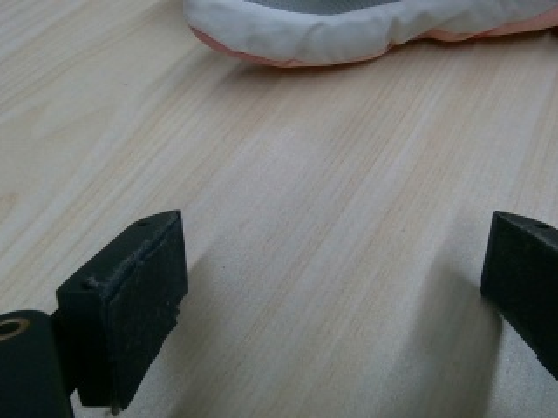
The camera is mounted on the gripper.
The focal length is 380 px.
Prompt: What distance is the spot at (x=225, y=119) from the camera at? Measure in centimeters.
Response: It's roughly 13.3cm from the lens.

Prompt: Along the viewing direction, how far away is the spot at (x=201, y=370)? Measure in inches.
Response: Roughly 3.7in from the viewpoint.

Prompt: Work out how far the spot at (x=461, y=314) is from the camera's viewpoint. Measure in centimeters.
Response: The camera is 9.7cm from the spot at (x=461, y=314).

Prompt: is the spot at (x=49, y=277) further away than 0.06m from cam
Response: yes

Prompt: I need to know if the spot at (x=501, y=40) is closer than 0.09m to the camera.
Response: no

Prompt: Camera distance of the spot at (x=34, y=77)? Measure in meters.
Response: Maybe 0.146m.

